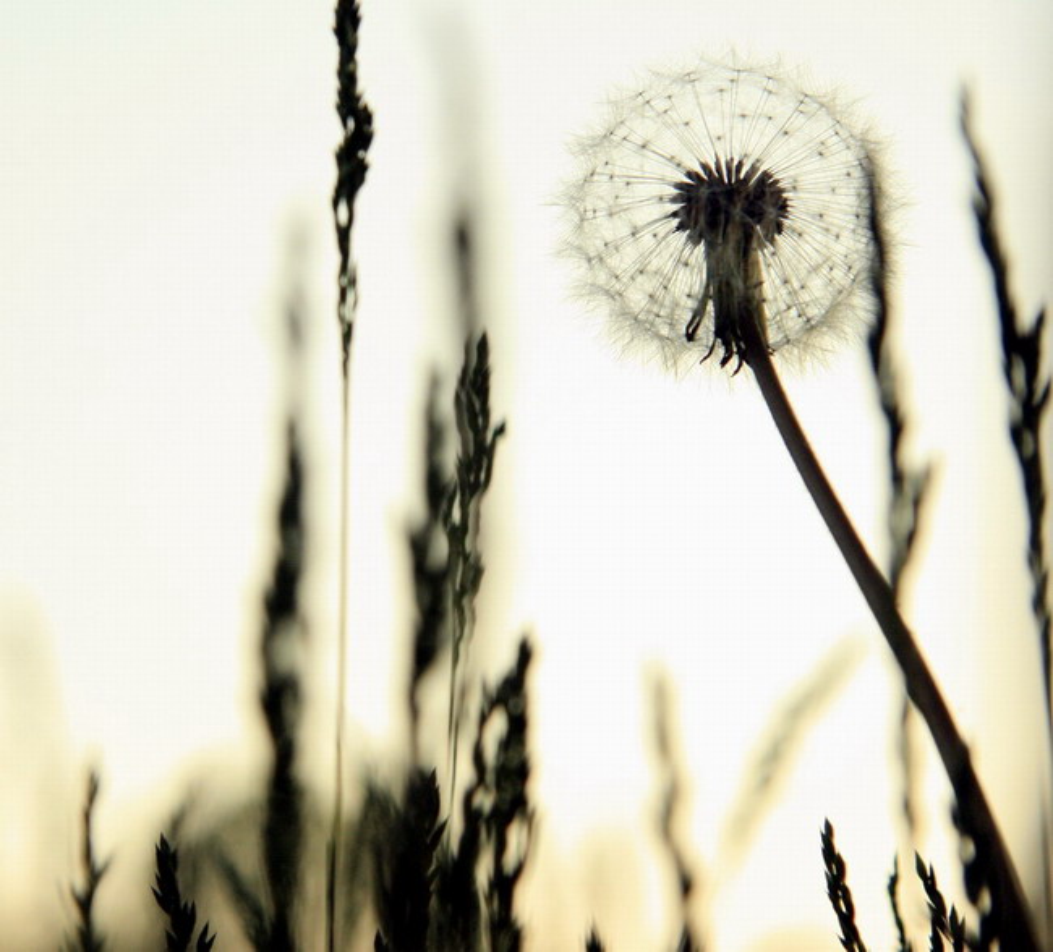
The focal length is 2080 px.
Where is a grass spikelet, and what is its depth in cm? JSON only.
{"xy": [1019, 391], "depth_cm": 28.7}
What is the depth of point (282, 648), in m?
0.329
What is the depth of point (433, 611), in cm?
29.0
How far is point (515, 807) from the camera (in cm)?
25.6
